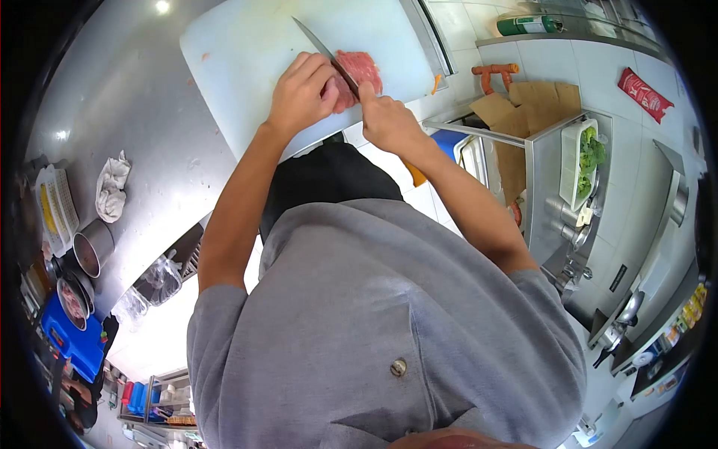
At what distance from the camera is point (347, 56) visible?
29.5cm

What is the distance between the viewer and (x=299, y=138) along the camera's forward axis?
0.369 metres

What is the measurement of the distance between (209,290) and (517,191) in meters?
1.687

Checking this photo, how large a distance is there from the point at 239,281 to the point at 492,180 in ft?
4.410

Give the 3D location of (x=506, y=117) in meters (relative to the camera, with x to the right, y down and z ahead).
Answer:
(0.842, -0.664, 1.034)

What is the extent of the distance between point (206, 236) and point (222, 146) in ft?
0.611

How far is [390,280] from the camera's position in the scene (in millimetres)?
189

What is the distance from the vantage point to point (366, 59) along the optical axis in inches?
12.31

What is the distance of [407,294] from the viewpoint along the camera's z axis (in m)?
0.184

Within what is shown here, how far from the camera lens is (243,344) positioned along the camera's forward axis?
0.166m

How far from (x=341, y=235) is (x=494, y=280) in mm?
182

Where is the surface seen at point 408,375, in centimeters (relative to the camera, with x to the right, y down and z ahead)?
(3.2, 10.4, 13.8)

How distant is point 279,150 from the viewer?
28.8 centimetres

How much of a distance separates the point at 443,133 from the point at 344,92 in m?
1.164

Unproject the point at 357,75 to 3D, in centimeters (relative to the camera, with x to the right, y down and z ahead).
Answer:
(-1.0, -25.2, 31.3)

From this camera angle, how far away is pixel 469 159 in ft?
3.446

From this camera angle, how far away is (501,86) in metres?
1.066
